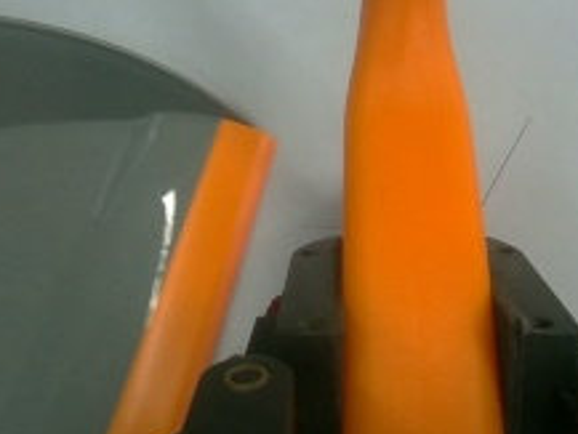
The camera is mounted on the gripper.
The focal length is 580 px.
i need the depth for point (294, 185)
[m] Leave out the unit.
0.172
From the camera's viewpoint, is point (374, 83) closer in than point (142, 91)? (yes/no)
Yes
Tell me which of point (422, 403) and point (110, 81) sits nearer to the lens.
point (422, 403)
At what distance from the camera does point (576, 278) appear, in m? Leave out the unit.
0.151
